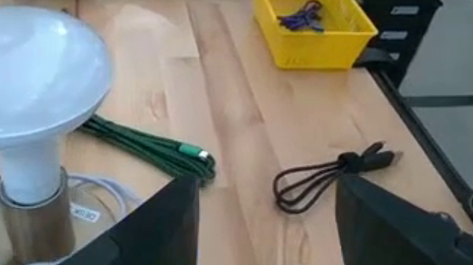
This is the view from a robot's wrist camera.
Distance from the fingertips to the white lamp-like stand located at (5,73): 0.154 m.
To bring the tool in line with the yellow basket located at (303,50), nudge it right.
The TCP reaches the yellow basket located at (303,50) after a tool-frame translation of 0.070 m right, 0.054 m down and 0.412 m forward.
